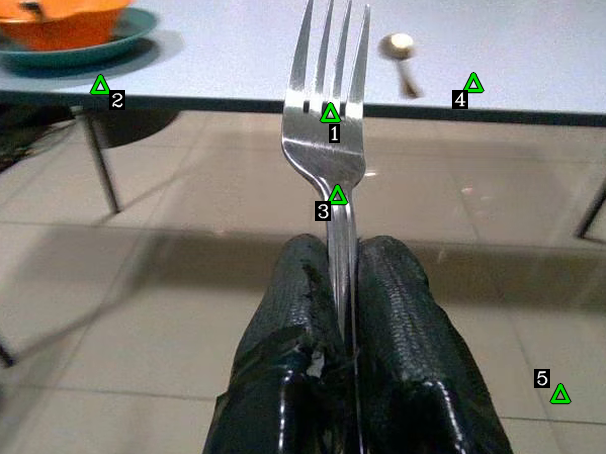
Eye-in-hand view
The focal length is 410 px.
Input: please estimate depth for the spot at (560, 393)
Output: 866 mm
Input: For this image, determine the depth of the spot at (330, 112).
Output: 125 mm
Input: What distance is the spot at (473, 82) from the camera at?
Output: 453 mm
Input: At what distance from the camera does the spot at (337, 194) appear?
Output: 106 mm
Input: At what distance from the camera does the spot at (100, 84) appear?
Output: 440 mm
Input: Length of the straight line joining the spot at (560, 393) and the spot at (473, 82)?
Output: 749 mm
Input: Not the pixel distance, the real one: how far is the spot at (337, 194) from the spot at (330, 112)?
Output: 33 mm
